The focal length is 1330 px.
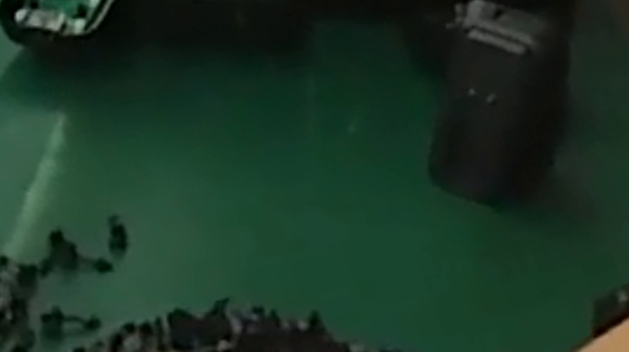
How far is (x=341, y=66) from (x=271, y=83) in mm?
30

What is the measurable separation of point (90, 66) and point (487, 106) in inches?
6.13

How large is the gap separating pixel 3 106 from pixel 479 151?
18.0 cm

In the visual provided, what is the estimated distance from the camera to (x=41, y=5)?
518mm

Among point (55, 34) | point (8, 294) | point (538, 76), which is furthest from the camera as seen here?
point (55, 34)

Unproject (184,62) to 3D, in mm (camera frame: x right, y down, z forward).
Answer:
(-52, -45, 528)

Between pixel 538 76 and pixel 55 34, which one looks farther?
pixel 55 34

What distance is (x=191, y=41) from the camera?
1.745 feet

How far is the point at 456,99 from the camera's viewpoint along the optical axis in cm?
47.2

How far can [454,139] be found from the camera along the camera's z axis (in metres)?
0.479

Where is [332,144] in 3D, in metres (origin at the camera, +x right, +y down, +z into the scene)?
(0.007, -0.013, 0.531)

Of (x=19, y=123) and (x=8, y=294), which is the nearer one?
(x=8, y=294)

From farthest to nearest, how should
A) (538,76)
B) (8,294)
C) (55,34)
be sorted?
(55,34) > (538,76) > (8,294)

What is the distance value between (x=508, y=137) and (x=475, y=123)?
1.3 cm

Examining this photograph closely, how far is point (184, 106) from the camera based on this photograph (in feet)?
1.707

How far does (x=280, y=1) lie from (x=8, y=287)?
19.8 cm

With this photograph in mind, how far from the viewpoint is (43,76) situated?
51.4 centimetres

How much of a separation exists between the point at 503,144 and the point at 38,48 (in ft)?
0.598

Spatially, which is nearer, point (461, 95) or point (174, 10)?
point (461, 95)

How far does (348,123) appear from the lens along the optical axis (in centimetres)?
53.7

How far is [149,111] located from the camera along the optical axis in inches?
20.24

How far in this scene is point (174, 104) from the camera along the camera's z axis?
0.519 meters

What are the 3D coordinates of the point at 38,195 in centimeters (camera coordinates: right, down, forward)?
(-9.6, 0.7, 46.4)
